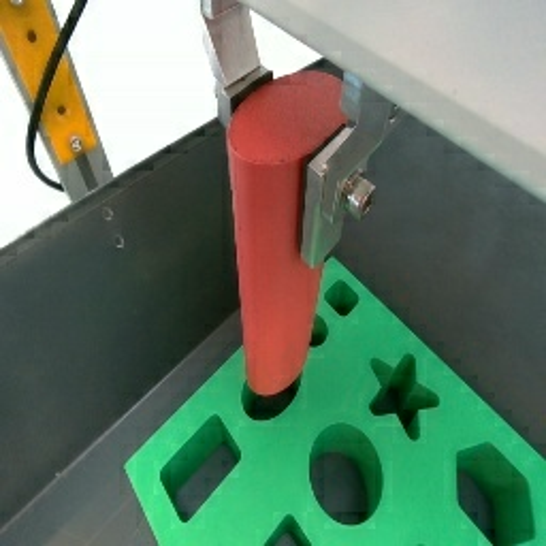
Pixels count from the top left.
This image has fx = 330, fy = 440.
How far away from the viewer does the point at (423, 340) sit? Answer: 32.0 cm
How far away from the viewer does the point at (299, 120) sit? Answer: 12.4 cm
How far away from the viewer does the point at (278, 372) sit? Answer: 20.6 cm
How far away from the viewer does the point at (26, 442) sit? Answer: 26.0 cm
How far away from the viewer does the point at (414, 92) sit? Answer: 7.4 cm
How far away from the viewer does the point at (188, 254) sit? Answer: 30.9 cm
